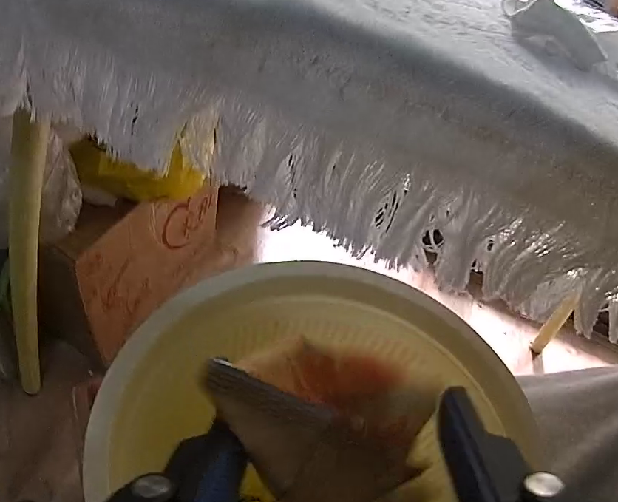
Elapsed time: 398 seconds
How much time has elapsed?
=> The elapsed time is 398 seconds.
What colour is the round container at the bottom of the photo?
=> The round container is pale yellow.
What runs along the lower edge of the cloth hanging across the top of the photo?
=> A fringe of loose threads
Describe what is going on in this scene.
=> A gripper is at a round tub, with a blurry brown and reddish item between its dark fingers. Above it hangs a pale cloth, and a cardboard box with red handwriting sits on the left near a yellow plastic-looking item. Bright light falls on the floor behind the tub.
i need the depth for the white fringed tablecloth at <276, 58>
=> 0.198 m.
